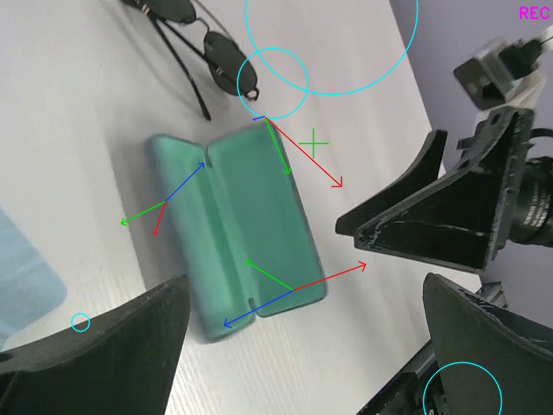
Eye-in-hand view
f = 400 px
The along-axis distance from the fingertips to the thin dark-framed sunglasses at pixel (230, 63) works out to 10.5 inches.
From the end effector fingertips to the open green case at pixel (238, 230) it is 7.2 inches.
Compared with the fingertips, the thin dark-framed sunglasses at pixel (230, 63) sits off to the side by 2.7 inches left.
